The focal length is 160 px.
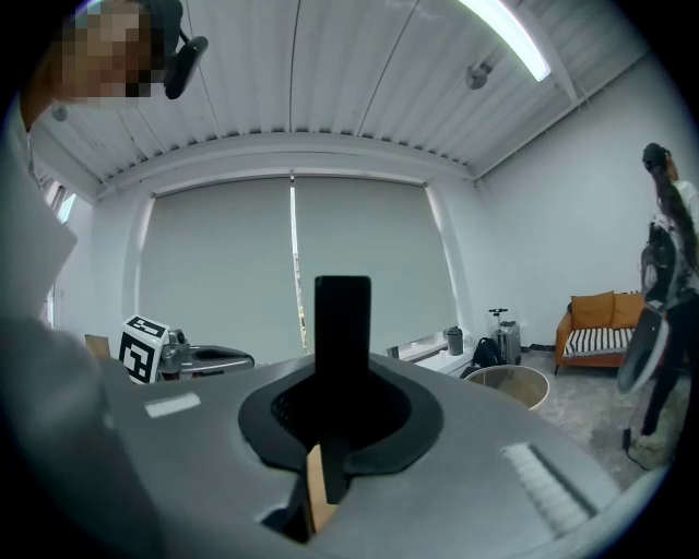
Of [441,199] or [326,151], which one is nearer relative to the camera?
[326,151]

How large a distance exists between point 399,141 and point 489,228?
184.5 cm

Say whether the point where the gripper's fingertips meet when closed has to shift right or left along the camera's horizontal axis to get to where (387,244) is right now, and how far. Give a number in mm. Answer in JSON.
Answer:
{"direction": "right", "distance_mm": 407}

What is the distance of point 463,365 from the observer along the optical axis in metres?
1.466

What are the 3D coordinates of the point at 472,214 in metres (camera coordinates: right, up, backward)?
(1.747, 0.843, -1.960)

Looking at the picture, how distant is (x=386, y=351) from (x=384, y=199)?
67.37 inches

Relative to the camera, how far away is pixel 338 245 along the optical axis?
5.173 feet

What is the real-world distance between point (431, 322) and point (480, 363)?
0.746m

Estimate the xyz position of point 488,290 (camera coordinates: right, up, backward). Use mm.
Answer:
(1795, -224, -1756)

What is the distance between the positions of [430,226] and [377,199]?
2.554 feet

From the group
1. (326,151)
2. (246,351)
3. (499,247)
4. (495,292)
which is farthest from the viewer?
(499,247)

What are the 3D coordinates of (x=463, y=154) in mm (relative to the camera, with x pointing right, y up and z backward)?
(1666, 1745, -1812)

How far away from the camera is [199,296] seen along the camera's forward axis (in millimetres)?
1158

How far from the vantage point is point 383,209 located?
1802 mm

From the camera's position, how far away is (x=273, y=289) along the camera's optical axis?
1352mm

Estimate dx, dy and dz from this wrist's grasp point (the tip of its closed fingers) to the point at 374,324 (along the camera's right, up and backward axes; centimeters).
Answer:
(23.8, -43.2, -140.6)

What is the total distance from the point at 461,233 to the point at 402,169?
42.43 inches

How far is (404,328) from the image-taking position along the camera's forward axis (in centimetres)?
158.7

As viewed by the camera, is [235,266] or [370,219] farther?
[370,219]

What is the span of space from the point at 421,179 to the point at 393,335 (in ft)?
6.537

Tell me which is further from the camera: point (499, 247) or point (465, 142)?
point (499, 247)

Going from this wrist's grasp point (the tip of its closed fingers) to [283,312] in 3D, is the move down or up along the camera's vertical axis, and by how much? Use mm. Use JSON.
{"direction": "down", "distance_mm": 283}

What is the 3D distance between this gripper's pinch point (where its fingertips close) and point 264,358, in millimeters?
1475

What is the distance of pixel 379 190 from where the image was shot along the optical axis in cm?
184.3

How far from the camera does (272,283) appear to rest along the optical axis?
135.9 cm

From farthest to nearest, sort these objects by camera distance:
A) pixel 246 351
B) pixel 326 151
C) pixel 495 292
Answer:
pixel 495 292
pixel 326 151
pixel 246 351

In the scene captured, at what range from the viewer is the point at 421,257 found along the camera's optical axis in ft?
5.930
